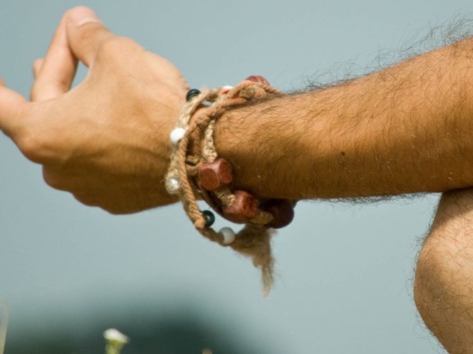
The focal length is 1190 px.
Input: The beaded bracelet @ <219, 176> — how wide is it in reality?
1) 17 cm
2) 8 cm
Output: 2)
Input: What would a ruler say the beaded bracelet @ <219, 176> is, lengthwise?
1) 5 cm
2) 11 cm
Output: 2)
Input: Depth estimate for the beaded bracelet @ <219, 176>, please.
1) 62 cm
2) 93 cm
Output: 1)
